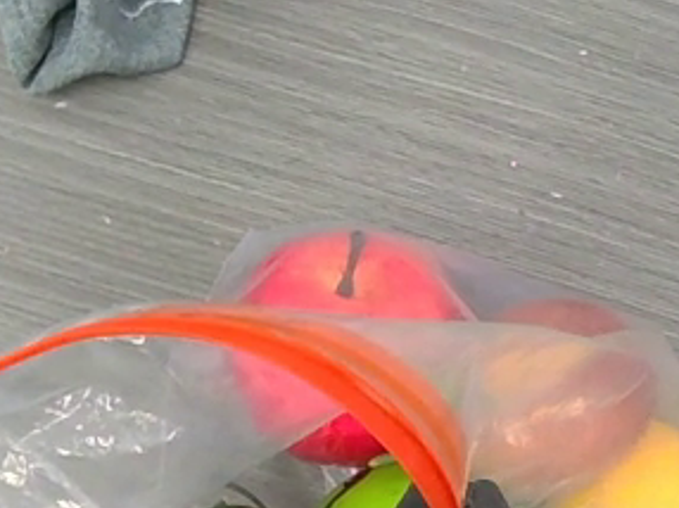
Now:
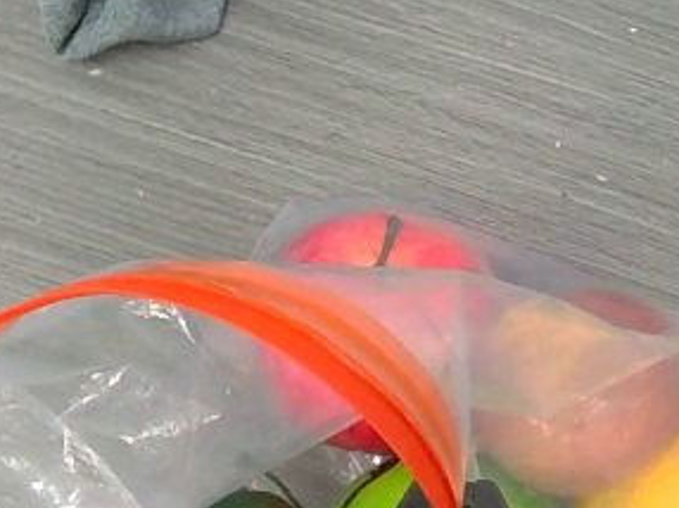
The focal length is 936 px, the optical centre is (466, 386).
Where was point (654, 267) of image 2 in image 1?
[610, 279]
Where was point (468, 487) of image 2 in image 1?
on the gripper
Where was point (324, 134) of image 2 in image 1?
[286, 159]
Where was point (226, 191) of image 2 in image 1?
[191, 216]
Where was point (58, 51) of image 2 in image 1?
[23, 84]
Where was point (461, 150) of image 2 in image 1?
[420, 172]
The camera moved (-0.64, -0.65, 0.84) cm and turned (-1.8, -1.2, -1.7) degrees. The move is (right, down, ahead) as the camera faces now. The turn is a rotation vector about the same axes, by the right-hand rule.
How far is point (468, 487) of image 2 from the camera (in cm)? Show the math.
In image 1: it moves with the camera, so can't triangulate
Estimated depth ≈ 13.9 cm
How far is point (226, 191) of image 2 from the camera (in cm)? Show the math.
In image 1: (191, 216)
Lens distortion: small
Without the rotation = (191, 216) rotated by (1.8, 1.2, 1.7) degrees = (216, 179)
Shift in y = 179 - 191 = -12 px
Pixels from centre = 179 - 386 = -207 px
Depth = (focal length * move down - pixels from centre * move ahead) / shift = (936 * (-0.65) - (-207) * 0.84) / (-12) = (-608.4 - (-173.88)) / (-12) = -434.52 / (-12) = 36.2 cm
